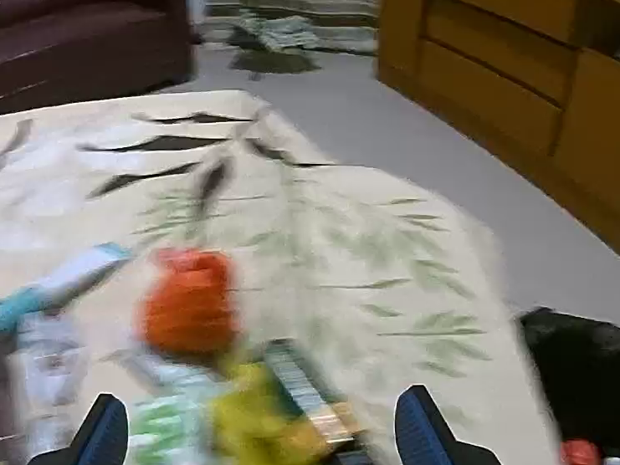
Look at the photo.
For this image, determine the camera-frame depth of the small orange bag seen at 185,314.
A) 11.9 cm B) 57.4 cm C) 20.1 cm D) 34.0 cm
C) 20.1 cm
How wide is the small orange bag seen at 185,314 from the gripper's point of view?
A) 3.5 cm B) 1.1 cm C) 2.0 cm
A) 3.5 cm
